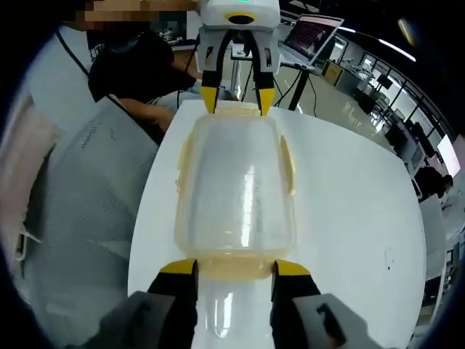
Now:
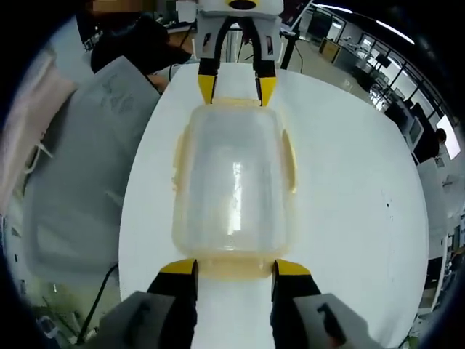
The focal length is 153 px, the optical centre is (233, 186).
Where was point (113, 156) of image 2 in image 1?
[108, 225]
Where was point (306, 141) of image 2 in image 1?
[321, 223]
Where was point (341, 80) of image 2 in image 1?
[343, 104]
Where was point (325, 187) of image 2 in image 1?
[332, 273]
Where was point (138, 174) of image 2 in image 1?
[139, 263]
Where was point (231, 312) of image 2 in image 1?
out of view
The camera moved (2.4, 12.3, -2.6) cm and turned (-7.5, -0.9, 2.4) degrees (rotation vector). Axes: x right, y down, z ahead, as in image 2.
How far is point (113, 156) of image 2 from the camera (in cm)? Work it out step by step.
Match in image 1: (108, 225)
Lens distortion: too large to triangulate
Depth by eye ≈ 25.5 cm
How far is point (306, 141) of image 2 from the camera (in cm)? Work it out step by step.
Match in image 1: (321, 223)
Lens distortion: too large to triangulate
Depth by eye ≈ 28.1 cm
